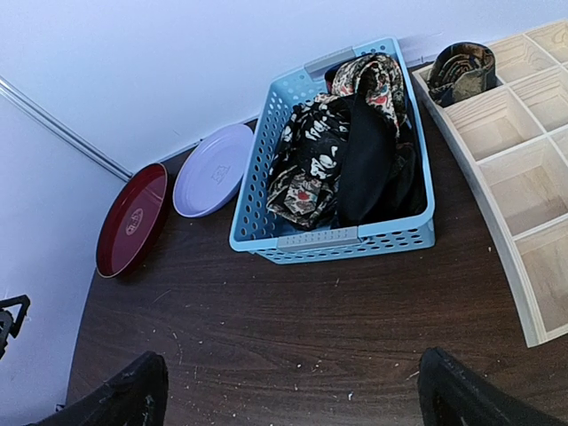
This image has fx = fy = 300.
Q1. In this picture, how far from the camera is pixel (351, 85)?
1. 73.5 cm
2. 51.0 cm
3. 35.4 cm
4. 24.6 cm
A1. 3

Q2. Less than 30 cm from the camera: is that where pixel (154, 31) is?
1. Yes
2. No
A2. 2

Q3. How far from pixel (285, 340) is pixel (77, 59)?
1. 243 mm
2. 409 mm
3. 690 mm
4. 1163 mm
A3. 3

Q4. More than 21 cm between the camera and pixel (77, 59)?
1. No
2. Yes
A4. 2

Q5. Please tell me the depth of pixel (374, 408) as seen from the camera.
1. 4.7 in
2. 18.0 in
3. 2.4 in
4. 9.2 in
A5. 4

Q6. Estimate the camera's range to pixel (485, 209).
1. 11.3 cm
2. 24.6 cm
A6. 2

